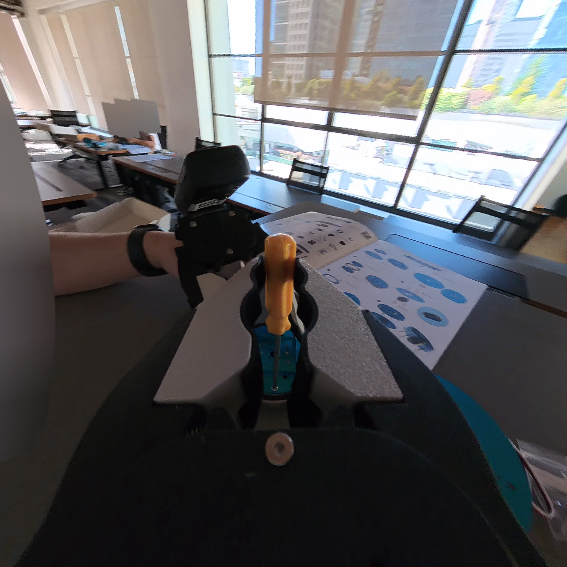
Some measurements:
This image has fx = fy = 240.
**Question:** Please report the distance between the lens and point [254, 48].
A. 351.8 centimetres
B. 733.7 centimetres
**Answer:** A

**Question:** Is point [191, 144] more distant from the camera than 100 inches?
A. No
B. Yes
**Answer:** B

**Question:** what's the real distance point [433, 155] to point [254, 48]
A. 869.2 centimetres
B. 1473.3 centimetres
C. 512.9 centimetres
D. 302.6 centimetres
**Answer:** D

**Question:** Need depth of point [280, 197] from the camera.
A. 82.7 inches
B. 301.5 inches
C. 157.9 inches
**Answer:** A

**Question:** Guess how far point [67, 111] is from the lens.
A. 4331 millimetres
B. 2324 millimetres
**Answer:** A

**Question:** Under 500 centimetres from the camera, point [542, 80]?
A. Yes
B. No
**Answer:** A

